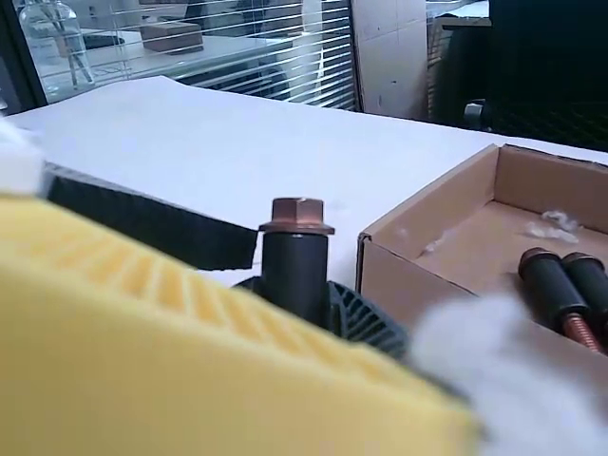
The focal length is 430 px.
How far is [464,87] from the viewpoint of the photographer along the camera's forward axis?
153.2cm

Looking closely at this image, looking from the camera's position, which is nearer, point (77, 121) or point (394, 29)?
point (77, 121)

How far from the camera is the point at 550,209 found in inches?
11.00

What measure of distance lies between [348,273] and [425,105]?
4.023 feet

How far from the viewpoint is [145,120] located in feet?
1.789

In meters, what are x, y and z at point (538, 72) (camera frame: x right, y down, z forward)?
(0.342, -0.237, 0.653)

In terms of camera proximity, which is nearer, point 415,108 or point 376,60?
point 376,60

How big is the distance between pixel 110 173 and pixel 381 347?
36.7 centimetres

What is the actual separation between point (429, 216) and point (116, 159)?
32.6 cm

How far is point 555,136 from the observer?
67.2 cm

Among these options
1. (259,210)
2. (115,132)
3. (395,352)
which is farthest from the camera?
(115,132)

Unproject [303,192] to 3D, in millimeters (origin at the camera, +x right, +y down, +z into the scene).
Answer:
(-7, -29, 345)

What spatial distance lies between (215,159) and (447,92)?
125.7 cm

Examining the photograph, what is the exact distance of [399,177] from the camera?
36.0 cm

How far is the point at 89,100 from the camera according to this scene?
25.48 inches

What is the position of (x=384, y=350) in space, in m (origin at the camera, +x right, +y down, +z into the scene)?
(0.016, 0.027, 0.097)

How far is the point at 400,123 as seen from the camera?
0.480m

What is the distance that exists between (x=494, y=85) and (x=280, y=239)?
0.706 meters

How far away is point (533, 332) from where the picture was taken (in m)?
0.154

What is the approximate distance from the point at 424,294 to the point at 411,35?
1.172 m

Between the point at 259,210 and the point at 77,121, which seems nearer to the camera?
the point at 259,210

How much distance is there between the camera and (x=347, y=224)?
297 millimetres

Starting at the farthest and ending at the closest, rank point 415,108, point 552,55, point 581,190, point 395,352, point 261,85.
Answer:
1. point 415,108
2. point 261,85
3. point 552,55
4. point 581,190
5. point 395,352
